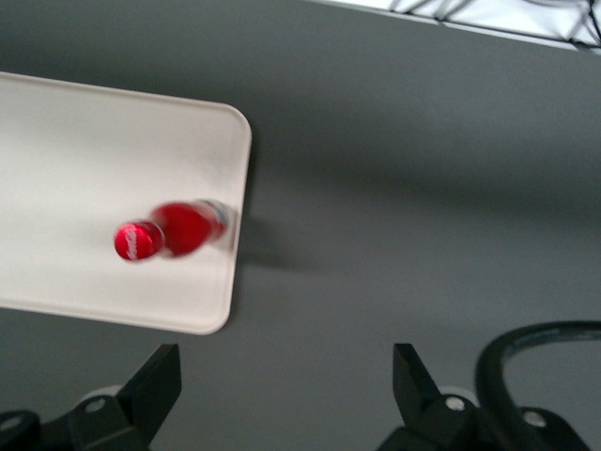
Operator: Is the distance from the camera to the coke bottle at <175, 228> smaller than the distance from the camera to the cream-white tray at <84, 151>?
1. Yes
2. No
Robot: 1
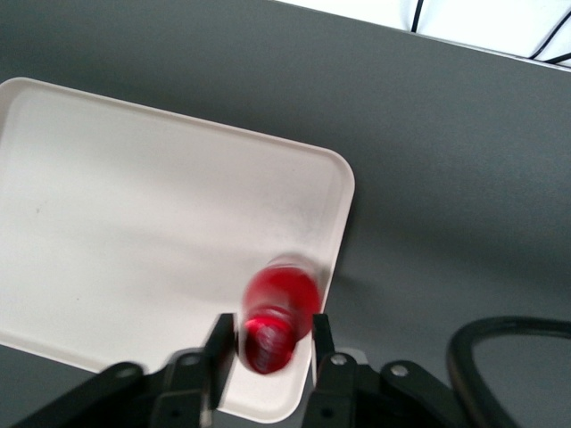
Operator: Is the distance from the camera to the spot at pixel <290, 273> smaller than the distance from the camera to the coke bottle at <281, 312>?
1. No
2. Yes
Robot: 1
